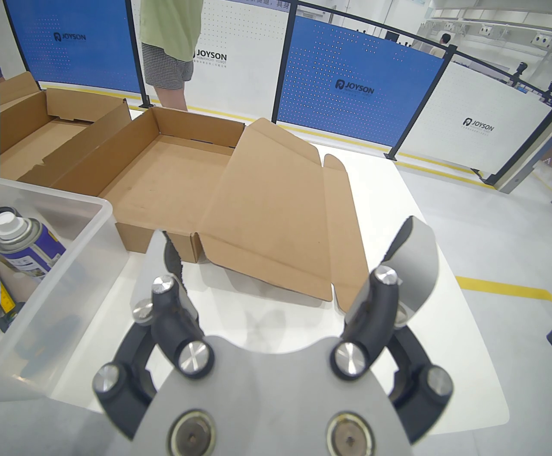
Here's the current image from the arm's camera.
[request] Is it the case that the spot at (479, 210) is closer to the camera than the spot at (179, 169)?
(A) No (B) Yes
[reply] (A)
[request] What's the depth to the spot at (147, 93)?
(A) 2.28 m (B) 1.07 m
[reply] (A)
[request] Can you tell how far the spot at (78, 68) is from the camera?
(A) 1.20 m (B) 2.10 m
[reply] (B)
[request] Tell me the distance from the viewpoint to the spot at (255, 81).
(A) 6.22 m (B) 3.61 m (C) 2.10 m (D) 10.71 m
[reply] (C)
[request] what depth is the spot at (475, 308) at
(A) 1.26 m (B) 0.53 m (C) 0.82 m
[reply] (A)
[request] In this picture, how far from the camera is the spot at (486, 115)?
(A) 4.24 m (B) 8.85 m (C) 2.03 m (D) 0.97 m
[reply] (C)
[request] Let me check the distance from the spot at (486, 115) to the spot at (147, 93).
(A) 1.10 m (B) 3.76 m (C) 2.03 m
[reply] (B)
